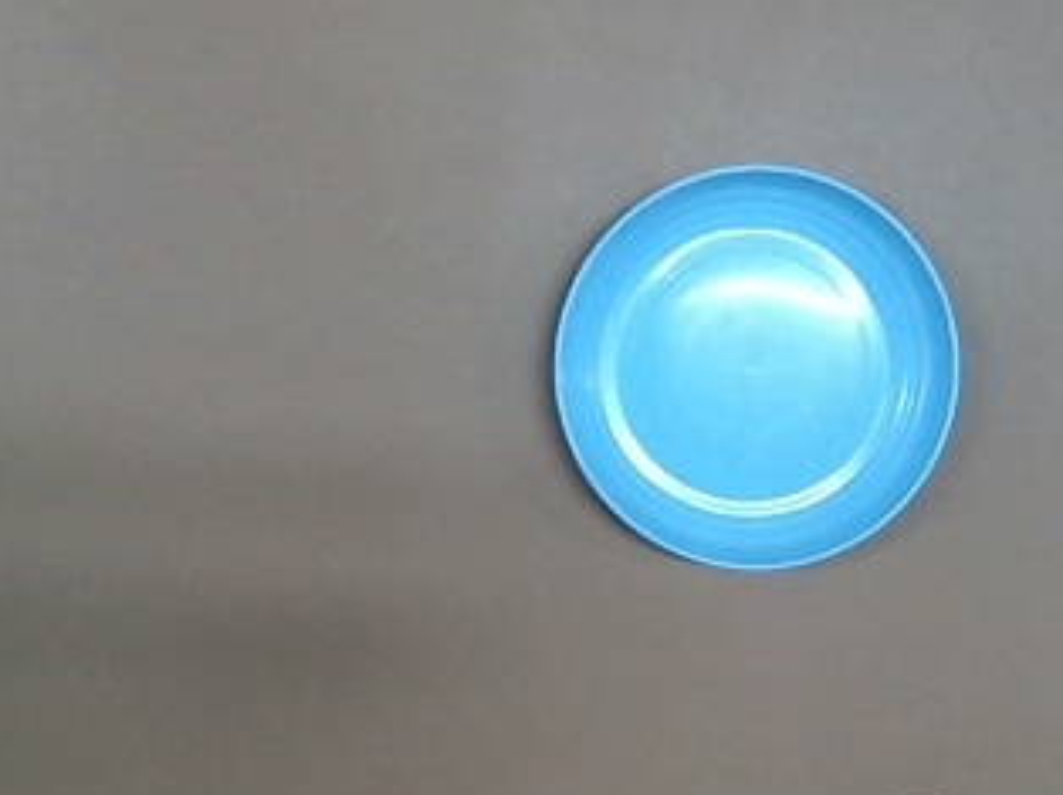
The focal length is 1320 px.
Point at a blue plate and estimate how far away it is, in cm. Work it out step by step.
Position in the image: (760, 336)
Endpoints: (556, 367), (956, 367)
Span in pixels = 956 - 556 = 400 px
True span ≈ 19.6 cm
Depth = focal length · true span / span in pixels = 1320 · 19.6 / 400 = 64.7 cm
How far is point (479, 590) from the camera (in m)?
0.664
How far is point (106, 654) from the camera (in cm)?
66.2
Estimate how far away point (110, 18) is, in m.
0.649
